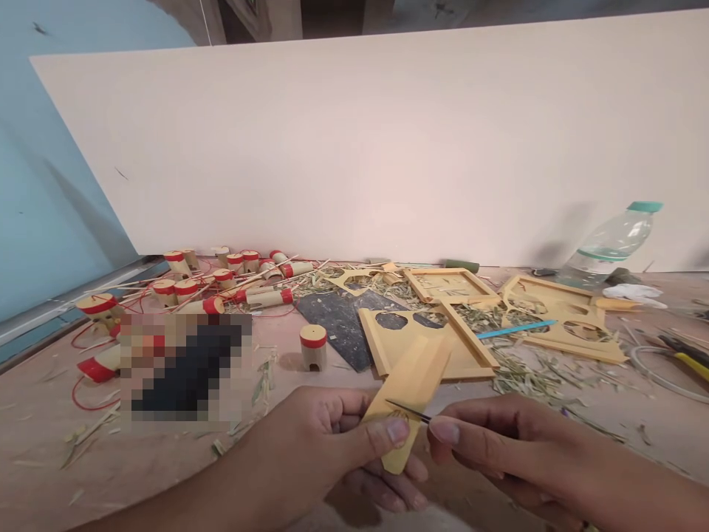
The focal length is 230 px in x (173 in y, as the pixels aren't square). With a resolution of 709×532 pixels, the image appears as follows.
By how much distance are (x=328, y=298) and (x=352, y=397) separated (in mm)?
242

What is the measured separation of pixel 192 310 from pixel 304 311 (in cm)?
17.4

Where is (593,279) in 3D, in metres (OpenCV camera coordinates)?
(0.459, 0.035, 0.500)

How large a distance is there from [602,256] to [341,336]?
49.8 centimetres

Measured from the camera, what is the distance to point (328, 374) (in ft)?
0.90

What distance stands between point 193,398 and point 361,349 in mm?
205

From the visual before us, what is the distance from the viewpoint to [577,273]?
507 millimetres

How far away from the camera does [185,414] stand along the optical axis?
21.6 cm

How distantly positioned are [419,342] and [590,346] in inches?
12.08

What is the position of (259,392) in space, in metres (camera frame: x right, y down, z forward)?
(-0.107, 0.187, 0.244)

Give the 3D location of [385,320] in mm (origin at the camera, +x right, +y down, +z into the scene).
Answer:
(47, 114, 368)

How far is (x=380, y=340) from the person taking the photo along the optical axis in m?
0.31

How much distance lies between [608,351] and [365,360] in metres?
0.32

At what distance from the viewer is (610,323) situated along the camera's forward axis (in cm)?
40.8

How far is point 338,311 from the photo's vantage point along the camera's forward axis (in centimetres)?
37.8

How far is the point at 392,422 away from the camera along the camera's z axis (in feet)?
0.55

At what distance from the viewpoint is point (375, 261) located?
537 mm

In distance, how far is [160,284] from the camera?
34.5 cm
